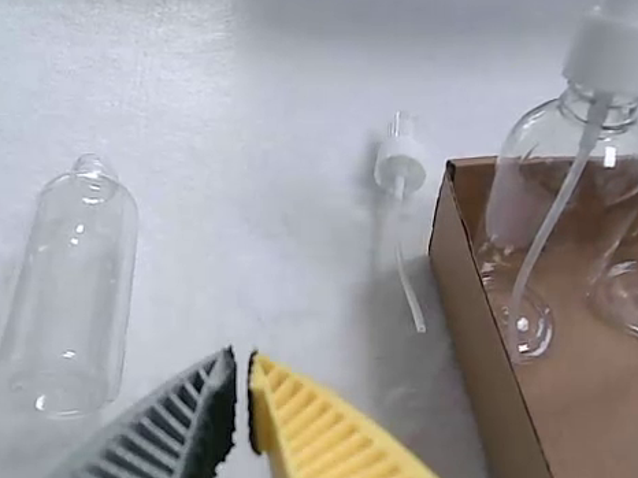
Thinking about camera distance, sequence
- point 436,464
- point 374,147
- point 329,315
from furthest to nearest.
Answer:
point 374,147 > point 329,315 > point 436,464

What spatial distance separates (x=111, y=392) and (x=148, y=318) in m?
0.034

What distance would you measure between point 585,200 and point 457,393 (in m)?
0.085

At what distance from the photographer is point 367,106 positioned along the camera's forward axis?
342mm

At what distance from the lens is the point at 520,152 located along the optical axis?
0.607 ft

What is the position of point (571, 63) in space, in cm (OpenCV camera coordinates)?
(6.6, -4.6, 16.6)

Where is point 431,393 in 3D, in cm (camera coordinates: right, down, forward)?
(4.0, 5.5, 22.4)

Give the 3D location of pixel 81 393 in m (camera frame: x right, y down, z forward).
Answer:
(-0.086, 0.056, 0.220)

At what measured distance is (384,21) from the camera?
404 millimetres

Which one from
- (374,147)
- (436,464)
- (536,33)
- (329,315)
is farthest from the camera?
(536,33)

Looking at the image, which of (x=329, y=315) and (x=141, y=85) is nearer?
(x=329, y=315)

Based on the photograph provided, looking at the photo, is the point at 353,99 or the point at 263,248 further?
the point at 353,99

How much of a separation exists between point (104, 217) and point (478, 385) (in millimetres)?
178

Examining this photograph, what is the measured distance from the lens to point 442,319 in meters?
0.246

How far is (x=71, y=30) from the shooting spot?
396mm

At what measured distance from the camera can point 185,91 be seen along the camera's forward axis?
1.153 ft

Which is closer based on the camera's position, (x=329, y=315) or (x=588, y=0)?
(x=329, y=315)

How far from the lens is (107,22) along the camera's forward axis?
0.403m

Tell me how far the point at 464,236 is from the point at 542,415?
0.225ft

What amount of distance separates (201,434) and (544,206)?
124 millimetres

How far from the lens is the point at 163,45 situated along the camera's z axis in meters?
0.384

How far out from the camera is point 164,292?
253mm

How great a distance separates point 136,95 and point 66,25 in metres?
0.100
